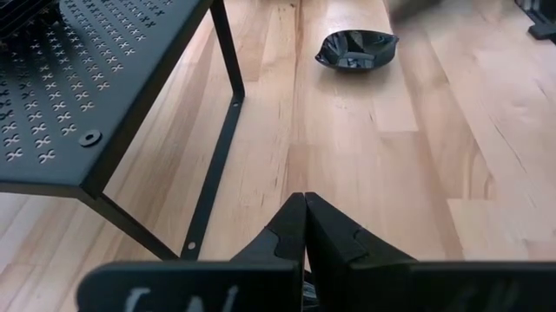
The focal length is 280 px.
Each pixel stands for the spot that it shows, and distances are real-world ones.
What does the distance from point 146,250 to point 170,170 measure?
3.26 inches

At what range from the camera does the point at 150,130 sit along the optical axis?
0.33 metres

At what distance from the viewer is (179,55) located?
17.8cm

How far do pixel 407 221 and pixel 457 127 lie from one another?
0.13 meters

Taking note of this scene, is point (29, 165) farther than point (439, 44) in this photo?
No

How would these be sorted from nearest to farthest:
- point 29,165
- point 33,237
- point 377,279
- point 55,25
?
point 377,279
point 29,165
point 55,25
point 33,237

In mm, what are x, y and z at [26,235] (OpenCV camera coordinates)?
(-232, 70, 255)

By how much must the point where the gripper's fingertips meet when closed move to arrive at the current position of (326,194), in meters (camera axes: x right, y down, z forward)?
(0.032, 0.013, 0.146)

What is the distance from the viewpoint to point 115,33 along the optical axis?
0.603 ft

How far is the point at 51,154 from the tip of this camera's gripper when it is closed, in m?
0.11

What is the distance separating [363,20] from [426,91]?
18.0 cm

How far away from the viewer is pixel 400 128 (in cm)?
29.6

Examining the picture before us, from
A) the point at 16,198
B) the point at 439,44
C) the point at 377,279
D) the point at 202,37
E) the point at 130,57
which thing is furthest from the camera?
the point at 202,37

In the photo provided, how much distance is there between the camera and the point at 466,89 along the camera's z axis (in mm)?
325

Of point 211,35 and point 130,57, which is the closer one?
point 130,57

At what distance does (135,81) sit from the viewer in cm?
14.9

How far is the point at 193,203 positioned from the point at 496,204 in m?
0.27

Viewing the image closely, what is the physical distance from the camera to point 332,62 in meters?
0.34

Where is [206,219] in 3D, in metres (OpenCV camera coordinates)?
(-0.065, 0.053, 0.249)

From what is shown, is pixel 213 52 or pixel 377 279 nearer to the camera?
pixel 377 279

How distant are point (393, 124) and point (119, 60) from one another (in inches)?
10.07

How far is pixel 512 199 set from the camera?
0.782ft

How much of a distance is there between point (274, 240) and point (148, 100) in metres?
0.12

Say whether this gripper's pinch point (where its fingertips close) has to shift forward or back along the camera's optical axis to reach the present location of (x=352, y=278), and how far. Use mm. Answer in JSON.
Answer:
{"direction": "back", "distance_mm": 56}

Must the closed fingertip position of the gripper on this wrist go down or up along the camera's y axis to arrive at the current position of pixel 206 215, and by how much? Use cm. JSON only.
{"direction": "down", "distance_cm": 3.1}

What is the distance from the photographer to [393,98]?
325 millimetres

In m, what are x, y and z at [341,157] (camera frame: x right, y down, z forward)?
(0.061, -0.002, 0.280)
